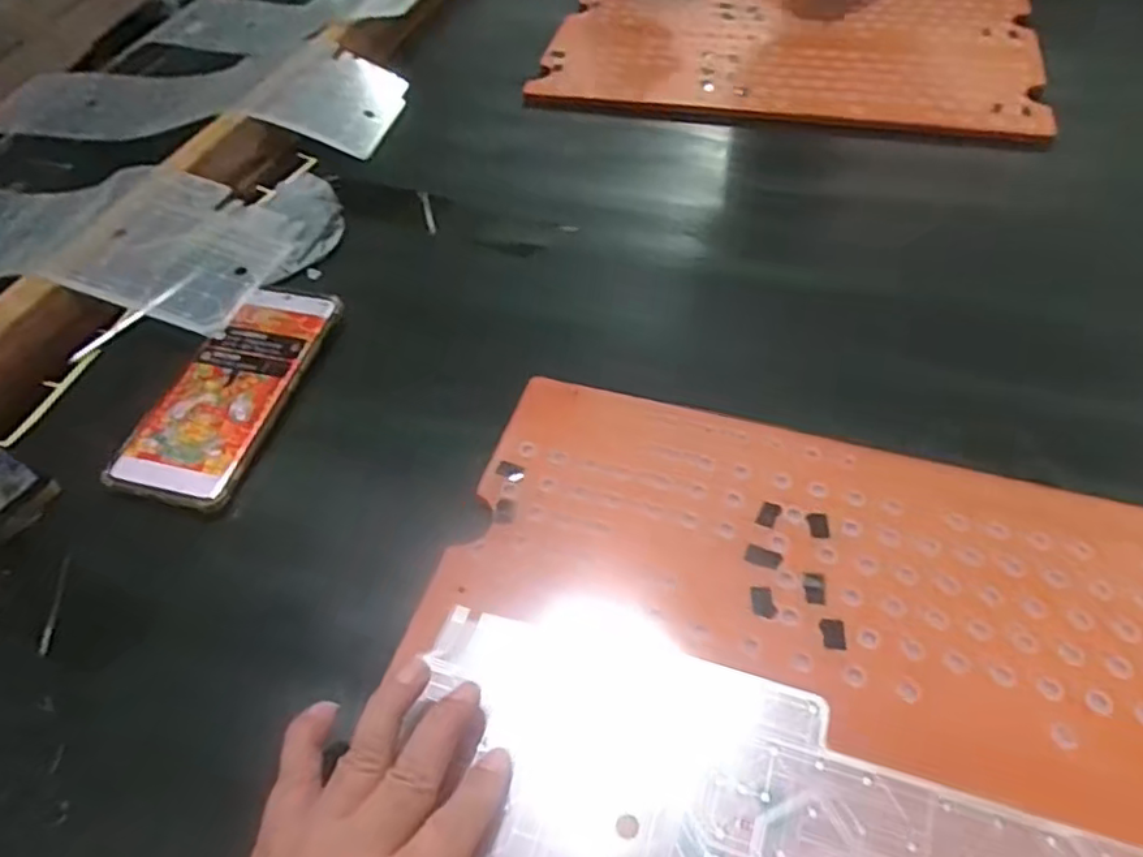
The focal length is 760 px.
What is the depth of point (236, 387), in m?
0.46
